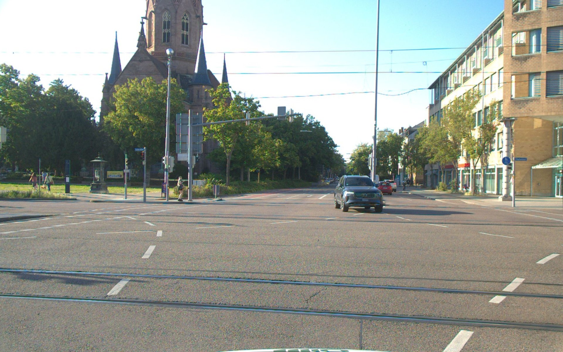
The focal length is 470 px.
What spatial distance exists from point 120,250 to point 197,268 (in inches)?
97.2

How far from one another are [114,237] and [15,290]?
16.6ft

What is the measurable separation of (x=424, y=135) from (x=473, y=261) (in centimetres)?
7099

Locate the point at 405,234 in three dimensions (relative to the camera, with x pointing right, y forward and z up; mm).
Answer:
(3268, 12926, -1590)

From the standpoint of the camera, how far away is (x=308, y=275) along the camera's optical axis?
24.3 feet

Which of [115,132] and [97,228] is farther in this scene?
[115,132]

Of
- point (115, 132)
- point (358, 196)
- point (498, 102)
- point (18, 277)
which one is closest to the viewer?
point (18, 277)

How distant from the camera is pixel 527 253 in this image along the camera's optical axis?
31.5ft

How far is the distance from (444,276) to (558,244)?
5297mm

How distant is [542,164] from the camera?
47.2m

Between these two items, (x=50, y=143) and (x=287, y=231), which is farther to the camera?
(x=50, y=143)

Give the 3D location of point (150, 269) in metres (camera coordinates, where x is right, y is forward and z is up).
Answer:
(-2.21, 7.72, -1.50)

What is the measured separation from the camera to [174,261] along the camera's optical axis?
8.41 m

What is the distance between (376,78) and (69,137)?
54.9 meters

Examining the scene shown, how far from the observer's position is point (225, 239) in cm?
1113

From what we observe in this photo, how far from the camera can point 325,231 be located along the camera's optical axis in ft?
44.7

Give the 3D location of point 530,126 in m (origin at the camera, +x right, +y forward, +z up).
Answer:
(25.67, 49.74, 4.66)

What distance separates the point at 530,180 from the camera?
49753 millimetres

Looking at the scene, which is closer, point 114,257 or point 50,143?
point 114,257

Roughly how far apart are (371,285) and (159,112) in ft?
209

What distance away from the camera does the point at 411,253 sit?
9387 mm

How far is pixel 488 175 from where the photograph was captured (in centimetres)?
6092

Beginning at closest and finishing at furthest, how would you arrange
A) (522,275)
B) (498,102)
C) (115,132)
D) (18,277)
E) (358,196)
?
(18,277) → (522,275) → (358,196) → (498,102) → (115,132)
